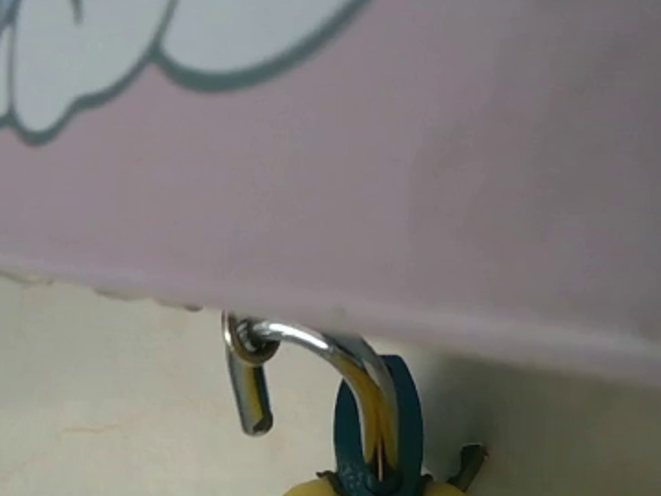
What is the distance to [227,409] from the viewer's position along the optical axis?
0.473 feet

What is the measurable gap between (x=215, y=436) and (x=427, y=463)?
5.2cm

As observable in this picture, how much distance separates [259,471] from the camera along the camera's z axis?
0.136 meters

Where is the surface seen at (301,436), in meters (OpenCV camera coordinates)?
(-0.005, 0.034, 0.130)

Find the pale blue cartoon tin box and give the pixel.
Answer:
[526,108]

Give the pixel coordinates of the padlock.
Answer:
[376,447]

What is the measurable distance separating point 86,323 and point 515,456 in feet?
0.393

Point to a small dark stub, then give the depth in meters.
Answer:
(469, 465), 0.104 meters

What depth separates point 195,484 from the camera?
0.149m

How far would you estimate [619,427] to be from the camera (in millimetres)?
92

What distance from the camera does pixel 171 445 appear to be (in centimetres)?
15.5

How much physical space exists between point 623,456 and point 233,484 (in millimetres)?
78

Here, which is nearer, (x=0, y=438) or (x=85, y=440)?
(x=85, y=440)

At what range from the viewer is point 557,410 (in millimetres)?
98

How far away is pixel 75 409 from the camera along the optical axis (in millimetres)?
182

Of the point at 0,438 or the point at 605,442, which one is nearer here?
the point at 605,442

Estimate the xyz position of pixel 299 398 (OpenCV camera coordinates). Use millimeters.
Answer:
(-6, 27, 131)

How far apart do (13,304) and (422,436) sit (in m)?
0.158

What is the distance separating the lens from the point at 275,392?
0.135 meters
